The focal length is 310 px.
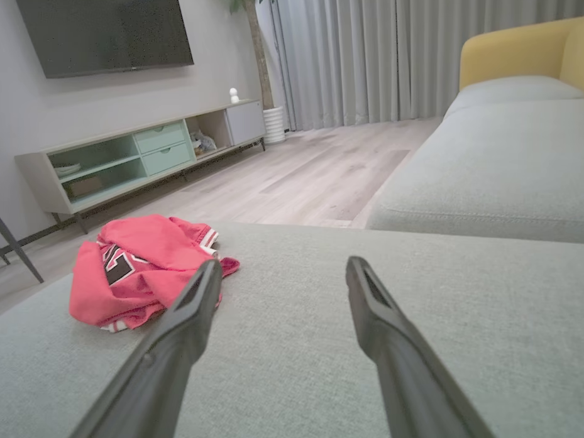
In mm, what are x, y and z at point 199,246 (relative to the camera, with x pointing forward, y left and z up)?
(413, 125, -37)

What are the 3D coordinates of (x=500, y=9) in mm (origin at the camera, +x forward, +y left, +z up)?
(2716, -1748, 1755)

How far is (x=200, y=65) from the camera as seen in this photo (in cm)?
285.9

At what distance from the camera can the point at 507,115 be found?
1.01 metres

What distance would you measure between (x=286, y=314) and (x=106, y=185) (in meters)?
2.20

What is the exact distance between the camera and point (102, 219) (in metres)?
2.00

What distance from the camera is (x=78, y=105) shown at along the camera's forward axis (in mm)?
2006

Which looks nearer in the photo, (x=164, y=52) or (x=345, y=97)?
(x=164, y=52)

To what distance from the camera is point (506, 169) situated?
0.57 m

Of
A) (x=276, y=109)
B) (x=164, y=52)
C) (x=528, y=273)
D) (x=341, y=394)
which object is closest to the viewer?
(x=341, y=394)

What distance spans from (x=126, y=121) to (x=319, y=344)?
2.55m

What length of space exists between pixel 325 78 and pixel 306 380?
3.83 m

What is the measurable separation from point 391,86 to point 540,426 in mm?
3618

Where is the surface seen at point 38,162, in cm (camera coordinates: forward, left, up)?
(161.7, 136.4, 30.7)

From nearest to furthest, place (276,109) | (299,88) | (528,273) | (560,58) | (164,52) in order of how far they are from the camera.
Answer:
1. (528,273)
2. (560,58)
3. (164,52)
4. (276,109)
5. (299,88)

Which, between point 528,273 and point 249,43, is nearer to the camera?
point 528,273

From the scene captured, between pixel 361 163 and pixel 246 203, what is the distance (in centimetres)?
86.3

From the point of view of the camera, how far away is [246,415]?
0.639ft

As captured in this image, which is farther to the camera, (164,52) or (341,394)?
(164,52)

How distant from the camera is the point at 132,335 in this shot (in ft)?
0.95

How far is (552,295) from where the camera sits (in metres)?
0.25

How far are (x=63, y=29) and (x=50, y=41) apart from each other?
11.9 cm

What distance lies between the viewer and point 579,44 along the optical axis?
163.8 centimetres
